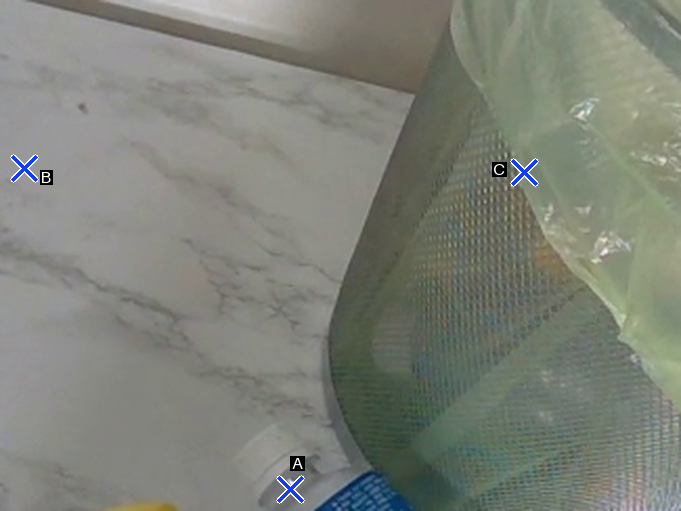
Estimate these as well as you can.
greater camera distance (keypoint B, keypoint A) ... keypoint B
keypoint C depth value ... 24.5 centimetres
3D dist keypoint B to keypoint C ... 32.3 centimetres
